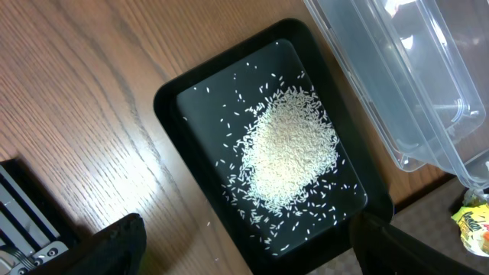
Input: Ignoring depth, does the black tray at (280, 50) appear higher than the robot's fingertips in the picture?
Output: yes
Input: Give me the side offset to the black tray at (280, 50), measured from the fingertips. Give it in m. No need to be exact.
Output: right 0.04
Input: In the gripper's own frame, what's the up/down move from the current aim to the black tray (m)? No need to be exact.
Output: up 0.03
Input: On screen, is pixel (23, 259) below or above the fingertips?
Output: below
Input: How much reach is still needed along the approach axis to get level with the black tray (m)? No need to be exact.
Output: 0.25
